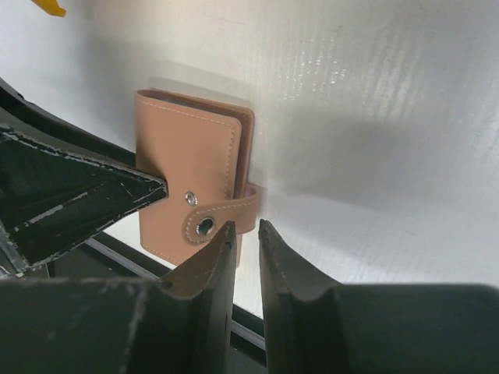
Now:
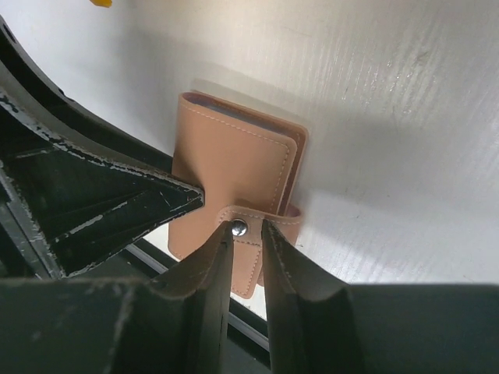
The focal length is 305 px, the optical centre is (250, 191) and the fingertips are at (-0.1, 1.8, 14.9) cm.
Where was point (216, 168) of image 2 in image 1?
[173, 156]
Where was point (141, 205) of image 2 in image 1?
[103, 196]
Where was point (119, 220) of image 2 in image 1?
[81, 211]
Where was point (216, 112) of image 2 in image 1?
[168, 103]
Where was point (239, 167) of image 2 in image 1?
[193, 152]
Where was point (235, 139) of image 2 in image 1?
[186, 125]
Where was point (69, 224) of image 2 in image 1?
[28, 214]
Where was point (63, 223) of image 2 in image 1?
[22, 212]
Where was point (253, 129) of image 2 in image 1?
[201, 114]
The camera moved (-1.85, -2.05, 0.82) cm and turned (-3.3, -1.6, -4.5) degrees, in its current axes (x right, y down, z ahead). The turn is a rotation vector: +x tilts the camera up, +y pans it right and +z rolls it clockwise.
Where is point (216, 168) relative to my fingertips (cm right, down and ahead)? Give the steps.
In image 1: (173, 156)
Lens distortion: small
Corrected for the turn = (173, 156) rotated by (3.3, 1.6, 4.5) degrees = (185, 133)
Shift in y = 133 - 168 = -35 px
Pixels from centre = 133 - 191 = -58 px
Depth = (focal length × move down - pixels from centre × move ahead) / shift = (305 × (-2.05) - (-58) × 0.82) / (-35) = (-625.25 - (-47.56)) / (-35) = -577.69 / (-35) = 16.5 cm
Right of the camera = (x - centre x) × depth / focal length = (216 - 250) × 16.5 / 305 = -1.8 cm
Down from the camera = (y - centre y) × depth / focal length = (168 - 191) × 16.5 / 305 = -1.2 cm
From the fingertips = (right, down, depth) - fingertips = (-1.8, -1.2, 16.5) - (-0.1, 1.8, 14.9) = (-1.7, -3.0, 1.6) cm
Would closing now pinch that exact spot? no
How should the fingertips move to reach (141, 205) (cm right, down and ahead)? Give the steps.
In image 1: (103, 196)
Lens distortion: small
Corrected for the turn = (103, 196) rotated by (3.3, 1.6, 4.5) degrees = (114, 167)
Shift in y = 167 - 205 = -38 px
Pixels from centre = 167 - 191 = -24 px
Depth = (focal length × move down - pixels from centre × move ahead) / shift = (305 × (-2.05) - (-24) × 0.82) / (-38) = (-625.25 - (-19.68)) / (-38) = -605.57 / (-38) = 15.9 cm
Right of the camera = (x - centre x) × depth / focal length = (141 - 250) × 15.9 / 305 = -5.7 cm
Down from the camera = (y - centre y) × depth / focal length = (205 - 191) × 15.9 / 305 = 0.7 cm
From the fingertips = (right, down, depth) - fingertips = (-5.7, 0.7, 15.9) - (-0.1, 1.8, 14.9) = (-5.6, -1.1, 1.0) cm
Would closing now pinch that exact spot? no
